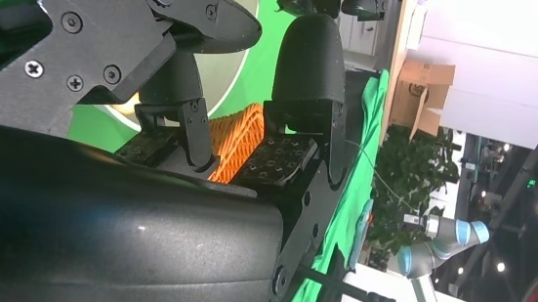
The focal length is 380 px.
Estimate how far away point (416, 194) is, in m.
4.361
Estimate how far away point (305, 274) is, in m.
0.879
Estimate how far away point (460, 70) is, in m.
2.342
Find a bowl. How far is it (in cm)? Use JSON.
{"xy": [219, 71], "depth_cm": 36.2}
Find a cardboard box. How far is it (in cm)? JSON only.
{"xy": [423, 84], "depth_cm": 225.0}
